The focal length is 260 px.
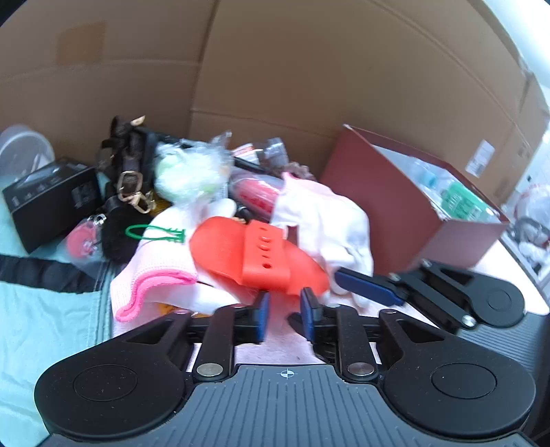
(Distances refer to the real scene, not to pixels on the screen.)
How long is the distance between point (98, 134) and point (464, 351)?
392mm

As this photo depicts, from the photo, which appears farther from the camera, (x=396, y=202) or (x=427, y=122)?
(x=427, y=122)

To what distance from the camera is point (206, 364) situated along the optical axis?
0.202 ft

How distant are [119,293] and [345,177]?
26.9 centimetres

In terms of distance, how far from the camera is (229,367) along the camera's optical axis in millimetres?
62

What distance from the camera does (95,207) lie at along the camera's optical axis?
20.3cm

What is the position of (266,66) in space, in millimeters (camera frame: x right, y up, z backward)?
(-21, 200, -263)

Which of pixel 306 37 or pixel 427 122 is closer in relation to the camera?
pixel 306 37

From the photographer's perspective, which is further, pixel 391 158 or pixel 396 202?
pixel 391 158

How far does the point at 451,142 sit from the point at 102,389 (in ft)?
1.850

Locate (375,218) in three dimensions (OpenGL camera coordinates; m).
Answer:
(0.098, 0.015, -0.261)

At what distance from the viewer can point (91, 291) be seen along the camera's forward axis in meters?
0.158

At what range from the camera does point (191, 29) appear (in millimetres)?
208

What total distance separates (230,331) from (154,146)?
0.553ft

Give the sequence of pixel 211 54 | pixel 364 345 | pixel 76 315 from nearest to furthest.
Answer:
pixel 364 345
pixel 76 315
pixel 211 54

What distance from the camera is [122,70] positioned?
8.37 inches

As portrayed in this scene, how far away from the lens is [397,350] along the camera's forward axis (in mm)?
68

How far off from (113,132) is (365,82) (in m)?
0.321

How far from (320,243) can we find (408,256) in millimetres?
86

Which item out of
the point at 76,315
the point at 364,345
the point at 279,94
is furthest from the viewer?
the point at 279,94

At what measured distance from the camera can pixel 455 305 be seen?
12.7cm

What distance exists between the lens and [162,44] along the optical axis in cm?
20.9

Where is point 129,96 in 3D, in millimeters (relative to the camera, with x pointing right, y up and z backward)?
(-189, 166, -238)
